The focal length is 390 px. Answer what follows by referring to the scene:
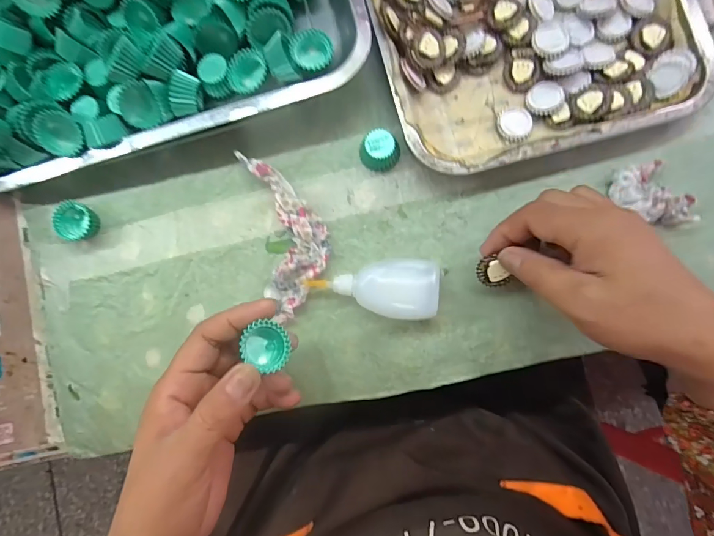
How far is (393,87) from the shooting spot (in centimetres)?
30.0

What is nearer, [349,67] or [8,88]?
[349,67]

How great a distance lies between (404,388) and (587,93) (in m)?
0.267

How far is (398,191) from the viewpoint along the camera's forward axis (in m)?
0.317

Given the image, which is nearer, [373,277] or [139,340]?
[373,277]

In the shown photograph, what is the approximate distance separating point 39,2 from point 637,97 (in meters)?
0.463

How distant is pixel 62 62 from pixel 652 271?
0.438m

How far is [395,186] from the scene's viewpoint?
0.318m

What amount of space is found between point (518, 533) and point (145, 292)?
332mm

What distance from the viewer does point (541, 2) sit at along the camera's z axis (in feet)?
1.014

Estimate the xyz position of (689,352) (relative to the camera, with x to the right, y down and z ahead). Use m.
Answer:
(0.168, 0.043, 0.196)

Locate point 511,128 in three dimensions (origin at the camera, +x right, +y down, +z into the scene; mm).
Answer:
(123, -111, 309)

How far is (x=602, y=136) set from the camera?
11.31 inches

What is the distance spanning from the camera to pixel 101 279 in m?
0.324

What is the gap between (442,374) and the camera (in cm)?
30.1

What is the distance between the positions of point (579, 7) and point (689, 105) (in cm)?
11.4

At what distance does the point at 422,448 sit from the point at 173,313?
23.5 centimetres

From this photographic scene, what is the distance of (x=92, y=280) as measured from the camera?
1.063ft

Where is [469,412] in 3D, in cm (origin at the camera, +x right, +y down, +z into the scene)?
(10.1, 13.0, 35.0)

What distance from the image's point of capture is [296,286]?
12.12 inches
